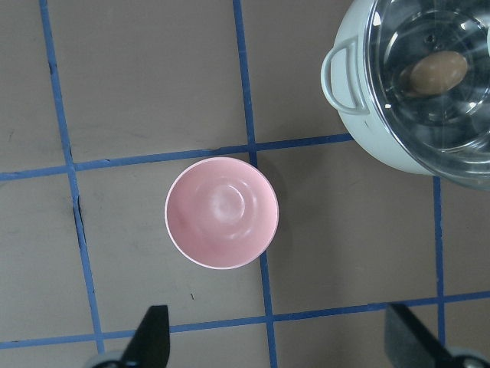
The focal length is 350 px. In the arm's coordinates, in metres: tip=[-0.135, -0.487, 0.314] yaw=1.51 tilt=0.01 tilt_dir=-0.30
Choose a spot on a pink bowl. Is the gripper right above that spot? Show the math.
Pink bowl: at (222, 208)
Spot straight below the gripper: (257, 204)
Offset right in the picture ≈ -0.046 m
Offset up in the picture ≈ -0.007 m
Picture right, in the arm's axes = (cos(yaw), sin(yaw)) = (cos(1.51), sin(1.51)) = (0.061, 0.998)
Picture up, in the arm's axes = (-sin(yaw), cos(yaw)) = (-0.998, 0.061)
Move = offset right * picture right + offset up * picture up = -0.046 * (0.061, 0.998) + (-0.007) * (-0.998, 0.061) = (0.004, -0.046) m
New position = tip + move = (-0.135, -0.487) + (0.004, -0.046) = (-0.131, -0.533) m
Distance to move = sqrt(0.004^2 + (-0.046)^2) = 0.046 m
Lined up (within 0.02 m)? 0.046 >= 0.02, so no
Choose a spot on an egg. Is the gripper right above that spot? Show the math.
Egg: at (441, 70)
Spot straight below the gripper: (257, 204)
Offset right in the picture ≈ 0.196 m
Offset up in the picture ≈ 0.151 m
Picture right, in the arm's axes = (cos(yaw), sin(yaw)) = (cos(1.51), sin(1.51)) = (0.061, 0.998)
Picture up, in the arm's axes = (-sin(yaw), cos(yaw)) = (-0.998, 0.061)
Move = offset right * picture right + offset up * picture up = 0.196 * (0.061, 0.998) + 0.151 * (-0.998, 0.061) = (-0.139, 0.205) m
New position = tip + move = (-0.135, -0.487) + (-0.139, 0.205) = (-0.274, -0.282) m
Distance to move = sqrt((-0.139)^2 + 0.205^2) = 0.248 m
Lined up (within 0.02 m)? 0.248 >= 0.02, so no
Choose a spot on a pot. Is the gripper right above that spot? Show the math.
Pot: at (375, 93)
Spot straight below the gripper: (257, 204)
Offset right in the picture ≈ 0.106 m
Offset up in the picture ≈ 0.121 m
Picture right, in the arm's axes = (cos(yaw), sin(yaw)) = (cos(1.51), sin(1.51)) = (0.061, 0.998)
Picture up, in the arm's axes = (-sin(yaw), cos(yaw)) = (-0.998, 0.061)
Move = offset right * picture right + offset up * picture up = 0.106 * (0.061, 0.998) + 0.121 * (-0.998, 0.061) = (-0.114, 0.113) m
New position = tip + move = (-0.135, -0.487) + (-0.114, 0.113) = (-0.249, -0.374) m
Distance to move = sqrt((-0.114)^2 + 0.113^2) = 0.161 m
Lined up (within 0.02 m)? 0.161 >= 0.02, so no
